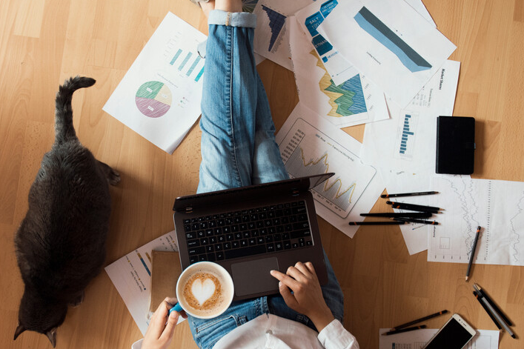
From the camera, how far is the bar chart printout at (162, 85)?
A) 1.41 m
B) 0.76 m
A)
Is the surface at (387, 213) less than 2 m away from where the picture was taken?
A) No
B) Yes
B)
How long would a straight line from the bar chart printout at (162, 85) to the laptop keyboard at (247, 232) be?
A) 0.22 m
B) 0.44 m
B)
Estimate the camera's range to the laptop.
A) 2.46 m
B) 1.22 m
B)
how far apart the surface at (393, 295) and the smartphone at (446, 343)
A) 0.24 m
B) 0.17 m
B)
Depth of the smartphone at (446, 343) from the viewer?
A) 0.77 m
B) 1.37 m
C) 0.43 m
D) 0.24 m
B)
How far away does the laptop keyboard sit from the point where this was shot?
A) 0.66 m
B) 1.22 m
B)
